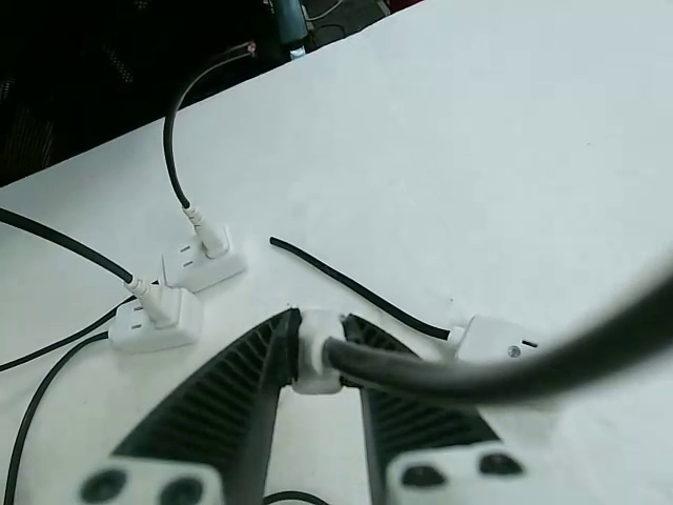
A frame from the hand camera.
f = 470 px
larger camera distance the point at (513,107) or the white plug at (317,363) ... point at (513,107)
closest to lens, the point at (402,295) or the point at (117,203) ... point at (402,295)
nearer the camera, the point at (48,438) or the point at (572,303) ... point at (572,303)
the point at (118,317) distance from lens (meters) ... 0.283
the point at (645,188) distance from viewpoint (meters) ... 0.253
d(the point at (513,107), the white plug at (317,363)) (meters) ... 0.245
